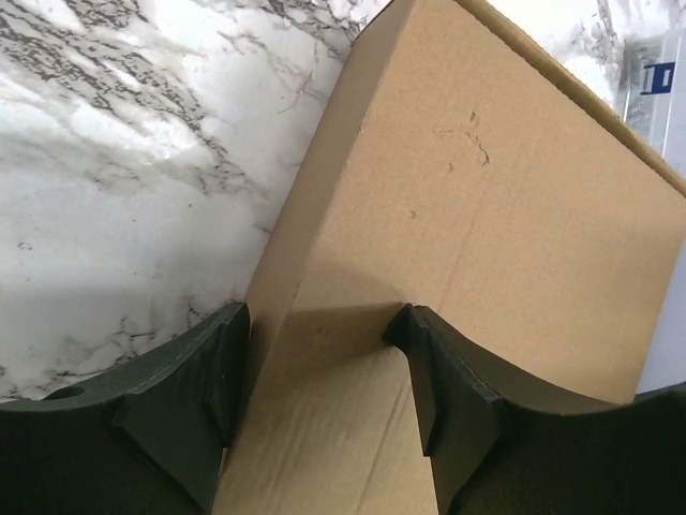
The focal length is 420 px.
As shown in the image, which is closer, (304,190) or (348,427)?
(348,427)

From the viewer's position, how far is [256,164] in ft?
0.574

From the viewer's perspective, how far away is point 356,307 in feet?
0.453

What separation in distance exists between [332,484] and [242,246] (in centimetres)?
9.8

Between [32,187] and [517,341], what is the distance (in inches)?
7.08

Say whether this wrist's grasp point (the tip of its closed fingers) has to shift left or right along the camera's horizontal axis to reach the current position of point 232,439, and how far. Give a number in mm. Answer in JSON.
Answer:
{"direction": "left", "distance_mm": 27}

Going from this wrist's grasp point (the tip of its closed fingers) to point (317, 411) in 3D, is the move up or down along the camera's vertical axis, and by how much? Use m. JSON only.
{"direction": "down", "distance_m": 0.029}

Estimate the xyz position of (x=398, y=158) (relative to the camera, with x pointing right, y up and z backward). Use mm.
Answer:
(17, 35, -139)

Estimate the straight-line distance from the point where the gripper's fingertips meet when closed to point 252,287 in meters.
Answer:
0.044

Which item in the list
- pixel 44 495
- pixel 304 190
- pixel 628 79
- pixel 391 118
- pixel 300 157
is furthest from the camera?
pixel 628 79

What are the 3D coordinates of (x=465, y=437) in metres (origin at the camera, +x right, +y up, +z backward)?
(0.022, -0.033, -0.079)

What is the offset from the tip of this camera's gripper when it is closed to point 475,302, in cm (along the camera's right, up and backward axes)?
(5.5, 0.4, -1.0)

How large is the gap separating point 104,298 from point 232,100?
3.44 inches

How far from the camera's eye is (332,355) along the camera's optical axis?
13.6cm

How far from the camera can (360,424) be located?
0.473 feet

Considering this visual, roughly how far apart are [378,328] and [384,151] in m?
0.059

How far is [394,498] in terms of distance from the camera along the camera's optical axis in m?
0.153

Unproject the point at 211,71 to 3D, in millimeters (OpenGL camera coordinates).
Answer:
(-50, 71, -156)

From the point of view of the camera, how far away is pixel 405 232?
14.3 cm

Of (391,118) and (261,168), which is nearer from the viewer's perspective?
(391,118)

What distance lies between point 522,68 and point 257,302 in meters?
0.133

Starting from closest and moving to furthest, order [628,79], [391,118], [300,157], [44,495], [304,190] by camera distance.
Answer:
[44,495]
[391,118]
[304,190]
[300,157]
[628,79]

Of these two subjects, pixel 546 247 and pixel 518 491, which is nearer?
pixel 518 491

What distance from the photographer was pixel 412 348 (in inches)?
5.40

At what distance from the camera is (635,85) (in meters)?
0.401

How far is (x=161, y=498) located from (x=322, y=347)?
0.212 ft

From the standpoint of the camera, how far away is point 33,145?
0.412 ft
